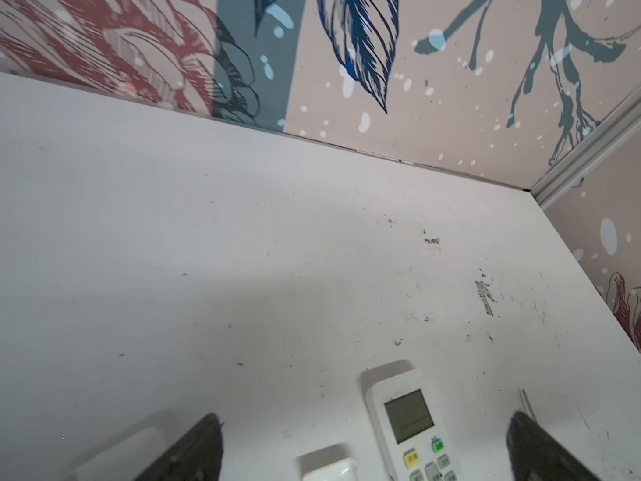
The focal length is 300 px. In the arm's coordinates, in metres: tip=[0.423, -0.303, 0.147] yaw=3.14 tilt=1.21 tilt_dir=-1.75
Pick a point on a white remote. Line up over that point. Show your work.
White remote: pixel (416, 446)
Spot straight below the gripper: (272, 476)
Gap right in the image ~ 0.098 m
Gap up in the image ~ 0.019 m
Image right, in the arm's axes = (cos(yaw), sin(yaw)) = (cos(3.14), sin(3.14)) = (-1.000, 0.002)
Image up, in the arm's axes = (-sin(yaw), cos(yaw)) = (-0.002, -1.000)
Move = gap right * image right + gap up * image up = 0.098 * (-1.000, 0.002) + 0.019 * (-0.002, -1.000) = (-0.098, -0.019) m
Target = tip + move = (0.423, -0.303) + (-0.098, -0.019) = (0.325, -0.322) m
Distance to move = sqrt((-0.098)**2 + (-0.019)**2) = 0.100 m
Lined up before moving (within 0.02 m)? 0.100 >= 0.02, so no
